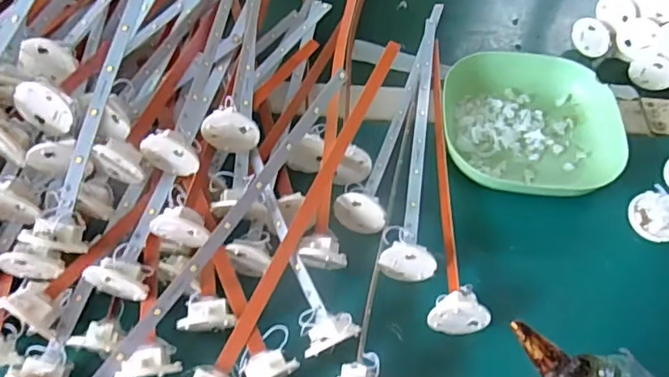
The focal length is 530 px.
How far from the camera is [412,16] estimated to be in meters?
0.562

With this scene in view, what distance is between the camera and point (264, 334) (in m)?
0.334

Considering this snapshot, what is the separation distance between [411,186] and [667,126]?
244mm

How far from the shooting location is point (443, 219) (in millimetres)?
397

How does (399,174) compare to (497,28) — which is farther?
(497,28)

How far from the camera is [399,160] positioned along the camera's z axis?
43.3cm

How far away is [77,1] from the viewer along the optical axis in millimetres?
478

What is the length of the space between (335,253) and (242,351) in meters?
0.088

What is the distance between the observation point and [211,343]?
358mm

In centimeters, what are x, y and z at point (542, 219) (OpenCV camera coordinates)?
(16.2, 2.4, 41.8)

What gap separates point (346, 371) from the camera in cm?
31.8

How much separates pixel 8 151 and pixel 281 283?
0.201m

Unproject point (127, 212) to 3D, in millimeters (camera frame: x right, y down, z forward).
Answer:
(-142, 17, 364)

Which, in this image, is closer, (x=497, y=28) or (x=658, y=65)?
(x=658, y=65)

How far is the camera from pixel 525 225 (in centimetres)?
41.5

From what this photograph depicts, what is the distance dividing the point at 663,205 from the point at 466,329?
0.604ft

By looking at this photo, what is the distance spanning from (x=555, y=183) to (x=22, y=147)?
1.274 ft

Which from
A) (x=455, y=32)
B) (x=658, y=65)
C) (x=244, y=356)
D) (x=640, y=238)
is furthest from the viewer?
(x=455, y=32)

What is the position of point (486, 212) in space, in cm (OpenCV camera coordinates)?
(11.8, 1.8, 41.6)

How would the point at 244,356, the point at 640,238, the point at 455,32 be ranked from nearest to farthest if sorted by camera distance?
the point at 244,356 → the point at 640,238 → the point at 455,32

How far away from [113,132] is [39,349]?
14.5 cm

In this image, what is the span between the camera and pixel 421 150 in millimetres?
440

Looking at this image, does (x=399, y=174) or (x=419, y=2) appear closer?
(x=399, y=174)
